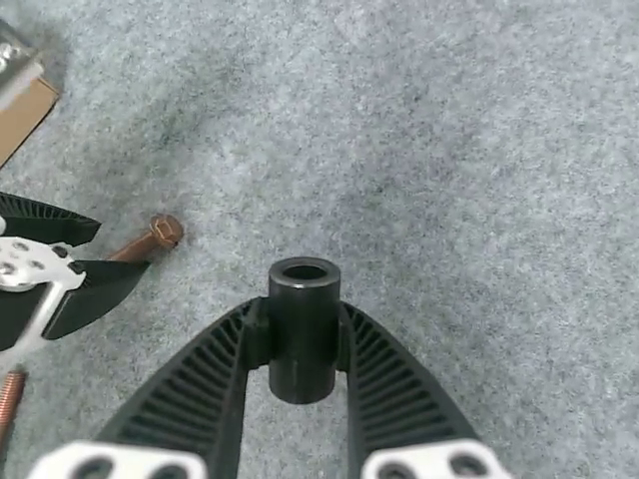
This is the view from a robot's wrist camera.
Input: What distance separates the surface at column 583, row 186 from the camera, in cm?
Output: 21.8
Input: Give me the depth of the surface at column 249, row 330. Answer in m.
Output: 0.116
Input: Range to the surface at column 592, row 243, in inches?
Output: 8.3
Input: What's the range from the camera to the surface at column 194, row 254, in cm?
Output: 25.3
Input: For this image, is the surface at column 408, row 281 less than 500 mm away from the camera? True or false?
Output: true
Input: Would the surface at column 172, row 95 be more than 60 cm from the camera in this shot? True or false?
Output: false
